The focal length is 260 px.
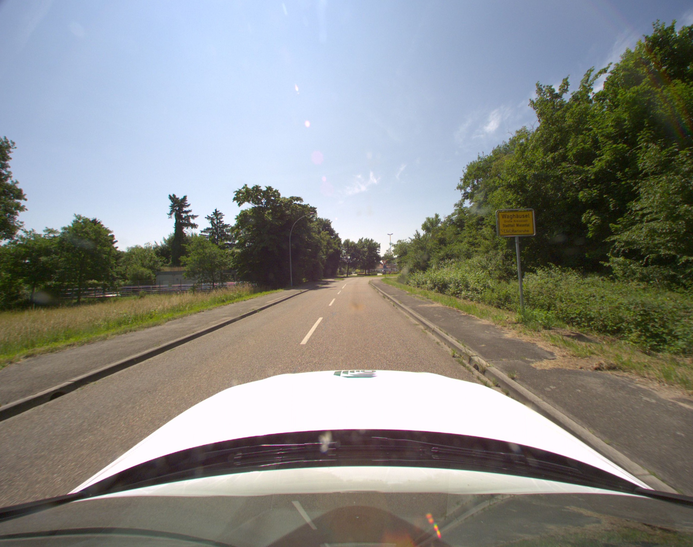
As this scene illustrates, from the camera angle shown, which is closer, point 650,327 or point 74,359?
point 74,359

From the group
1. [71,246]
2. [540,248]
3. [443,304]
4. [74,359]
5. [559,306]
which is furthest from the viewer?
[71,246]

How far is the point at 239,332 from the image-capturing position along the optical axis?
23.1 feet

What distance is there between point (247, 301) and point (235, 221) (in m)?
21.5

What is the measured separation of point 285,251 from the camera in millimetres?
30989

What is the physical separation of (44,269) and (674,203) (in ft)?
180

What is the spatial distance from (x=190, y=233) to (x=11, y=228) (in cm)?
4551

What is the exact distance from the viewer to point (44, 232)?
32063mm

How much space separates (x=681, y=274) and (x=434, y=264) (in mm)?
19350

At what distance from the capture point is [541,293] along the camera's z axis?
375 inches

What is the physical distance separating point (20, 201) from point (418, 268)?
39.1m

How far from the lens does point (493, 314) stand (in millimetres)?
7182

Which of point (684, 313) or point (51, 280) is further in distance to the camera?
point (51, 280)

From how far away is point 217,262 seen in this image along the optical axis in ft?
98.4

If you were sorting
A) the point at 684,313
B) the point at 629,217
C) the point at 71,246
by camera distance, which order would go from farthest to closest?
the point at 71,246 > the point at 629,217 > the point at 684,313

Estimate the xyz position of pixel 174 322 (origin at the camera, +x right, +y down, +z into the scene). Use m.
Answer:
(-5.73, 1.61, 8.39)

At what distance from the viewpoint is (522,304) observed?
10.1 meters

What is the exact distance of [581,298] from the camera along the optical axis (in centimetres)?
825

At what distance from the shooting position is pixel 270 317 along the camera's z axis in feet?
30.1

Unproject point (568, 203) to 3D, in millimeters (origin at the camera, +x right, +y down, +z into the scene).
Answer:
(12867, -3999, 15401)

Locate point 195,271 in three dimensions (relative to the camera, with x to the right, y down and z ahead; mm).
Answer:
(-17917, -42, 29888)

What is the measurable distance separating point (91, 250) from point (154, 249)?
39.2 meters

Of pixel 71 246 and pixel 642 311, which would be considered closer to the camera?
pixel 642 311
